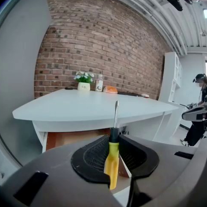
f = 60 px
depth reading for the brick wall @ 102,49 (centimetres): 62.8
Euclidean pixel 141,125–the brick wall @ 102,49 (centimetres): 102.3
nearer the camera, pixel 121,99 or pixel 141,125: pixel 121,99
